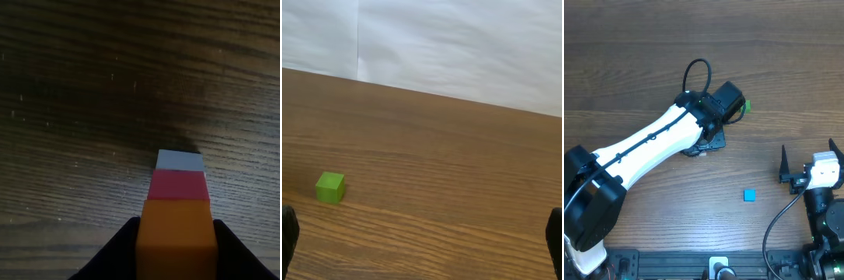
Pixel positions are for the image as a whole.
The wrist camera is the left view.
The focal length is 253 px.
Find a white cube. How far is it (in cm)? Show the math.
Pixel: (181, 160)
Opposite edges: (157, 159), (203, 162)
Size in the image = √((203 - 157)² + (162 - 159)²) = 46 px
Physical size ≈ 2.6 cm
Depth = focal length × physical size / size in the image = 253 × 2.6 / 46 = 14.3 cm
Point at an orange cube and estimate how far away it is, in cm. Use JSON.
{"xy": [174, 238], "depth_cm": 7.6}
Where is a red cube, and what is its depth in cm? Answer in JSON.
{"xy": [178, 187], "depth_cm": 10.7}
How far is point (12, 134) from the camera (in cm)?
14.9
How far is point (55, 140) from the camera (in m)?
0.15
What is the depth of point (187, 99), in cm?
14.2
